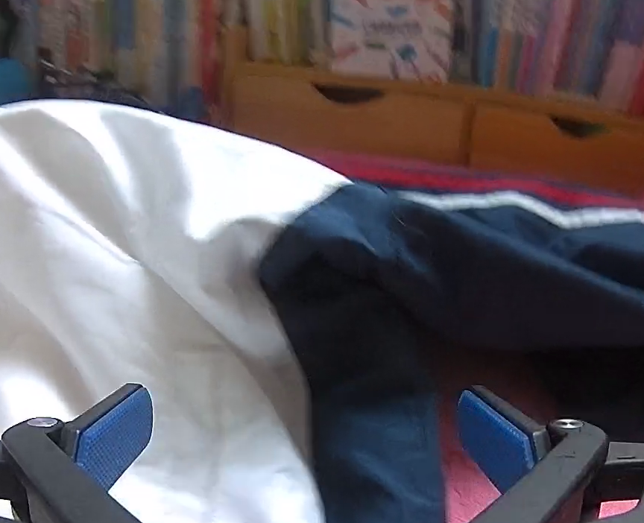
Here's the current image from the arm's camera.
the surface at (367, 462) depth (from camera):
6.6 in
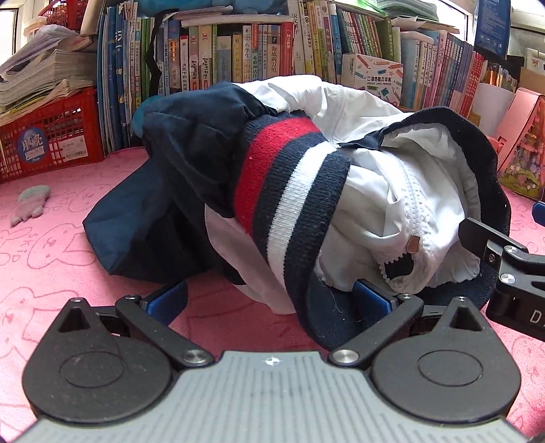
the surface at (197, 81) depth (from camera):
15.6 in
